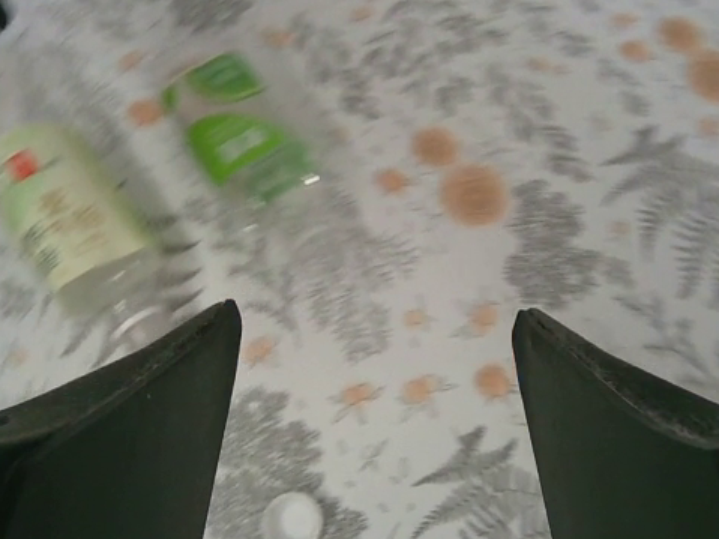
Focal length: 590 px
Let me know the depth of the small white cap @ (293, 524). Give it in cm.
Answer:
I'd estimate 32.0 cm.
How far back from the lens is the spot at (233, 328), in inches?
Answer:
Its depth is about 5.8 in.
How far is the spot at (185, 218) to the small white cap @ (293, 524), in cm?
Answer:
About 19.2 cm, straight-line.
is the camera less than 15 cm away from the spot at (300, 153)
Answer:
No
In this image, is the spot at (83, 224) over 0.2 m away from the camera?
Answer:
Yes
